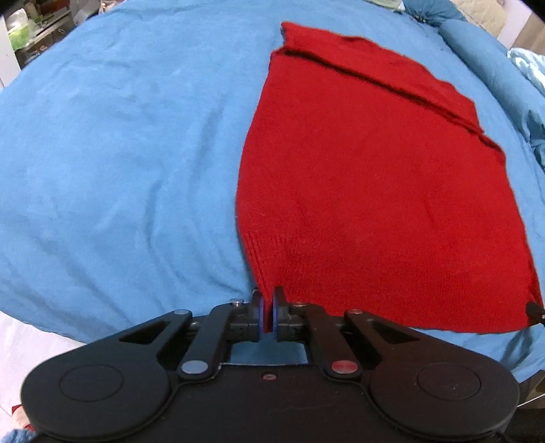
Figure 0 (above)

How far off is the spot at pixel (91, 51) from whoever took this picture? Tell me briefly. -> Around 27.0 cm.
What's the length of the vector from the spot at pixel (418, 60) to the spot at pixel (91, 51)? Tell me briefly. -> 71.7 cm or so.
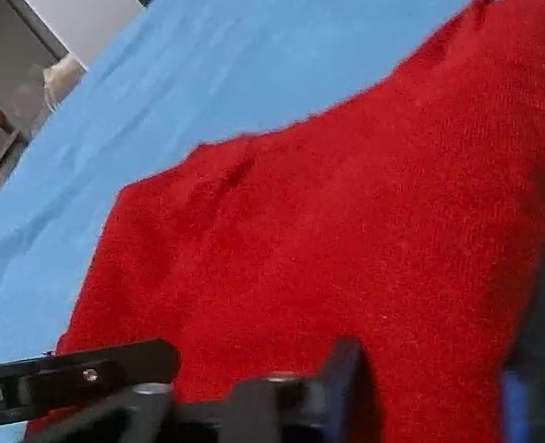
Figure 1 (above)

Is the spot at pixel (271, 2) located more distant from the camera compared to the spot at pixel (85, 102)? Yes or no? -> No
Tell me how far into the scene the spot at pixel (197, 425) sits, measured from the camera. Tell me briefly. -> 8.8 cm, roughly.
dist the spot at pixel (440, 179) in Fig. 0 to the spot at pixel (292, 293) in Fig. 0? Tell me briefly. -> The distance is about 23.9 cm.
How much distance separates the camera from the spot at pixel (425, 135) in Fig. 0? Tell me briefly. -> Approximately 29.5 cm.
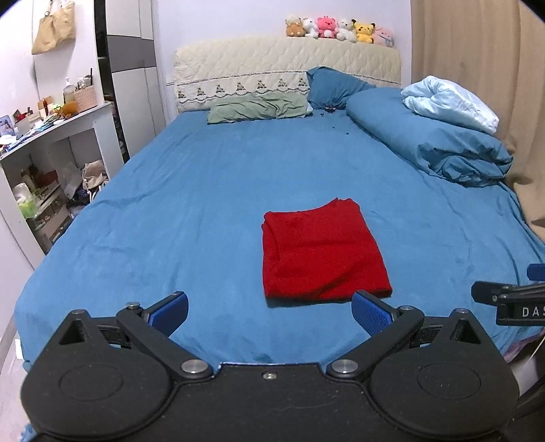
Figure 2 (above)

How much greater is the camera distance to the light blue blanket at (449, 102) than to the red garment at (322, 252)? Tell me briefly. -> Depth difference is 23.9 cm.
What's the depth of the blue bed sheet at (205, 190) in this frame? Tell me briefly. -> Around 76.3 cm.
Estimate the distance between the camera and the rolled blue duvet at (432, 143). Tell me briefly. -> Around 76.4 cm.
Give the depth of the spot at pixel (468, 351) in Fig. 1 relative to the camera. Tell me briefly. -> 11.0 cm, roughly.
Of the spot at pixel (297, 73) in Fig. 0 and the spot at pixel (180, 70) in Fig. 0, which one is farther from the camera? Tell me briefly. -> The spot at pixel (297, 73) in Fig. 0 is farther.
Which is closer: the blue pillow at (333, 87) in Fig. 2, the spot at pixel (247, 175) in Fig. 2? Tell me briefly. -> The spot at pixel (247, 175) in Fig. 2 is nearer.
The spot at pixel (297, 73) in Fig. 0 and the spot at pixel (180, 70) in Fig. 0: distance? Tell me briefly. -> Best guess: 15.1 cm.
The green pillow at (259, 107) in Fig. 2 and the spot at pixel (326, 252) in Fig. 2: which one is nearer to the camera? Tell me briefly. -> The spot at pixel (326, 252) in Fig. 2 sits closer.
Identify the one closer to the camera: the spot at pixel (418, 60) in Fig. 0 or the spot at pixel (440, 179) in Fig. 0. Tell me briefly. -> Going with the spot at pixel (440, 179) in Fig. 0.
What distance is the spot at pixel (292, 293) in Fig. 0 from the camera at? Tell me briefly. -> Approximately 18.1 cm.
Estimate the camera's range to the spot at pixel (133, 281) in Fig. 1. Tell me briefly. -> It's about 22.5 cm away.
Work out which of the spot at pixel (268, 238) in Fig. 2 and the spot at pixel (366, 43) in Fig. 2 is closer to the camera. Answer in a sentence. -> The nearer one is the spot at pixel (268, 238) in Fig. 2.
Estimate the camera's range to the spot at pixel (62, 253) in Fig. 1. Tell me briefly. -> It's roughly 38.7 cm from the lens.
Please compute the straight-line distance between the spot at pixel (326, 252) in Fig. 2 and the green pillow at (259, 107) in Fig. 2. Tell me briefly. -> Around 126.2 cm, point to point.
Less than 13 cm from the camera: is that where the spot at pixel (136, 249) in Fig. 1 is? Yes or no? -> No
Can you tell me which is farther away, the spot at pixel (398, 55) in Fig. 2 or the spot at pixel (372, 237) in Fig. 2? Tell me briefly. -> The spot at pixel (398, 55) in Fig. 2, I'd say.
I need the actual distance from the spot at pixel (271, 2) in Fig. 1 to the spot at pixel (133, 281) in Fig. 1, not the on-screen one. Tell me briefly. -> Close to 35.0 cm.
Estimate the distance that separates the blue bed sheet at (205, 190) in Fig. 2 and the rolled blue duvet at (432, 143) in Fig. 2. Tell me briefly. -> Approximately 82.0 cm.
